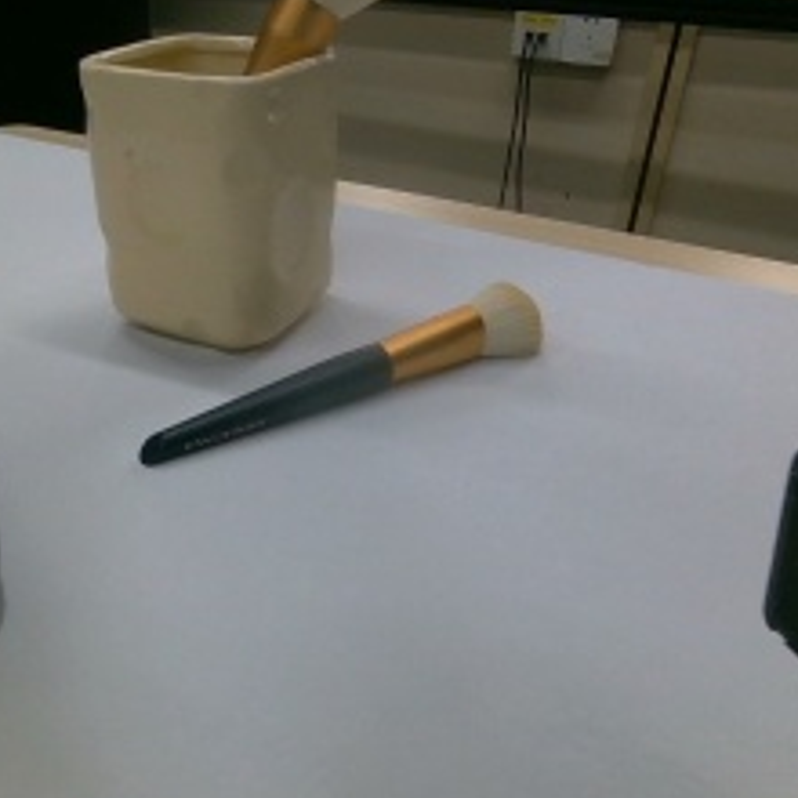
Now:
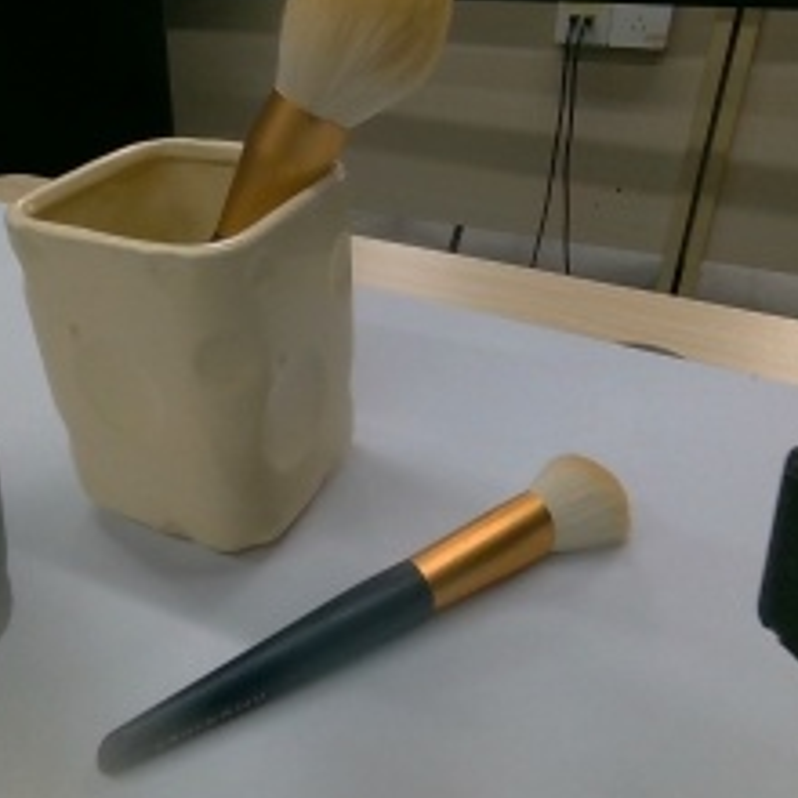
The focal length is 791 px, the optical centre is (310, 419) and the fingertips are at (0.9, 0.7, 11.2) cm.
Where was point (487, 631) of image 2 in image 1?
[435, 398]
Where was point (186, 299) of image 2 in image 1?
[221, 118]
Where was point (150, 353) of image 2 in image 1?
[189, 166]
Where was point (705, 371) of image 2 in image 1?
[629, 265]
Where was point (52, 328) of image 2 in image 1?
[110, 155]
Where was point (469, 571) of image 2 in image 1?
[421, 355]
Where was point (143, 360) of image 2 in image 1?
[183, 173]
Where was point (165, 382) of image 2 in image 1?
[198, 190]
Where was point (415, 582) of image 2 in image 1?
[381, 356]
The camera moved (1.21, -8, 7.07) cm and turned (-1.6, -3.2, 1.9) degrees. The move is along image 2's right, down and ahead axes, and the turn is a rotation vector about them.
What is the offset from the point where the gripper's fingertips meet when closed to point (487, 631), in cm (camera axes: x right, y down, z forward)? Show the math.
Same point in image 1: (435, 398)
Lens distortion: small
Corrected for the turn = (435, 398) rotated by (1.6, 3.2, -1.9) degrees = (480, 371)
Shift in y = 371 - 631 = -260 px
Pixels from centre = 371 - 419 = -48 px
Depth = (focal length * move down - pixels from centre * move ahead) / shift = (791 * (-8) - (-48) * 7.07) / (-260) = (-6328 - (-339.36)) / (-260) = -5988.64 / (-260) = 23.0 cm
Right of the camera = (x - centre x) * depth / focal length = (487 - 310) * 23.0 / 791 = 5.1 cm
Down from the camera = (y - centre y) * depth / focal length = (631 - 419) * 23.0 / 791 = 6.2 cm
From the fingertips = (right, down, depth) - fingertips = (5.1, 6.2, 23.0) - (0.9, 0.7, 11.2) = (4.2, 5.5, 11.8) cm
Would the fingertips close on that exact spot? no
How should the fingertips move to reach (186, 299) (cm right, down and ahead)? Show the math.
Same point in image 1: (221, 118)
Lens distortion: small
Corrected for the turn = (221, 118) rotated by (1.6, 3.2, -1.9) degrees = (254, 96)
Shift in y = 96 - 299 = -203 px
Pixels from centre = 96 - 419 = -323 px
Depth = (focal length * move down - pixels from centre * move ahead) / shift = (791 * (-8) - (-323) * 7.07) / (-203) = (-6328 - (-2283.61)) / (-203) = -4044.39 / (-203) = 19.9 cm
Right of the camera = (x - centre x) * depth / focal length = (186 - 310) * 19.9 / 791 = -3.1 cm
Down from the camera = (y - centre y) * depth / focal length = (299 - 419) * 19.9 / 791 = -3.0 cm
From the fingertips = (right, down, depth) - fingertips = (-3.1, -3.0, 19.9) - (0.9, 0.7, 11.2) = (-4.0, -3.7, 8.7) cm
Would the fingertips close on that exact spot? no
